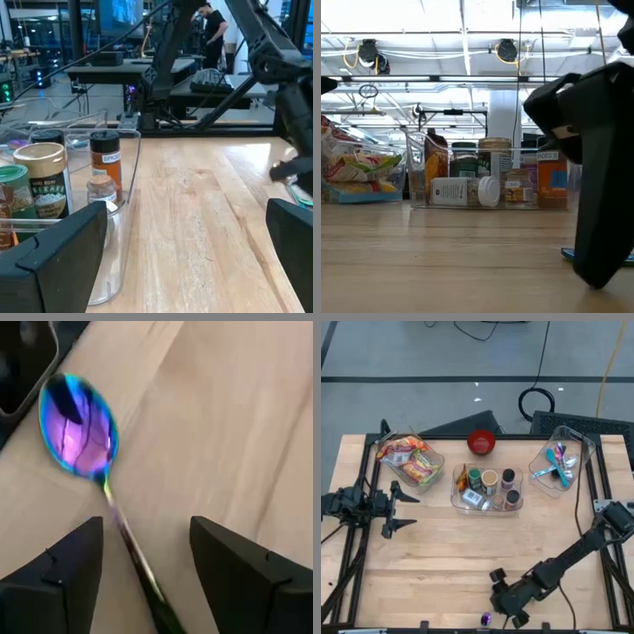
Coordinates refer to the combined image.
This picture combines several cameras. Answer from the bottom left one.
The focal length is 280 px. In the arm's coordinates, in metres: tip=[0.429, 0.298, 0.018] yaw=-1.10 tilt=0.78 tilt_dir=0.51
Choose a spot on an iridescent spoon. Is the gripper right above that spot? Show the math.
Iridescent spoon: at (78, 430)
Spot straight below the gripper: (144, 531)
Gap right in the picture ~ -0.030 m
Gap up in the picture ~ 0.043 m
Picture right, in the arm's axes = (cos(yaw), sin(yaw)) = (cos(-1.10), sin(-1.10)) = (0.454, -0.891)
Picture up, in the arm's axes = (-sin(yaw), cos(yaw)) = (0.891, 0.454)
Move = gap right * picture right + gap up * picture up = -0.030 * (0.454, -0.891) + 0.043 * (0.891, 0.454) = (0.025, 0.046) m
New position = tip + move = (0.429, 0.298) + (0.025, 0.046) = (0.454, 0.344) m
Distance to move = sqrt(0.025**2 + 0.046**2) = 0.052 m
Lined up (within 0.02 m)? 0.052 >= 0.02, so no
